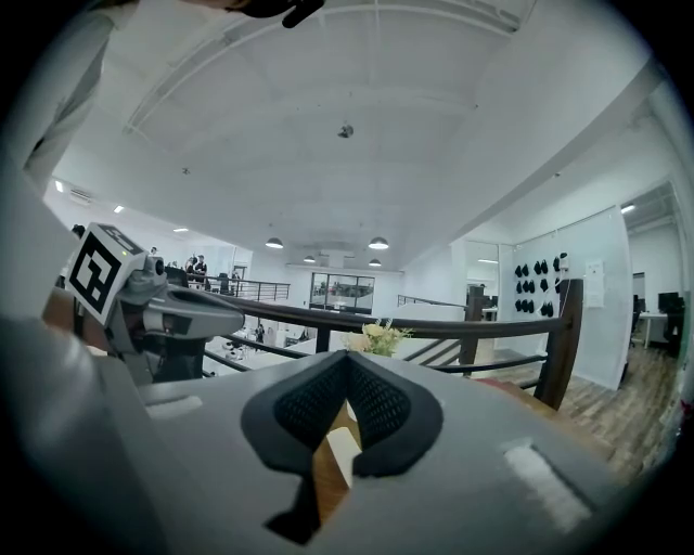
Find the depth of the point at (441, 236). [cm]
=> 283.2 cm, roughly.
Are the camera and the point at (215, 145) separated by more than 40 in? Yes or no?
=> Yes.
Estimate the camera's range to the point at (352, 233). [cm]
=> It's roughly 541.7 cm from the lens.
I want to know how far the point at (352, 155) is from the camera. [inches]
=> It's 102.8 in away.
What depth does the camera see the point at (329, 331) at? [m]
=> The point at (329, 331) sits about 0.725 m away.
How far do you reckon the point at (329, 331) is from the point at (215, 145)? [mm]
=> Best guess: 3869 mm.
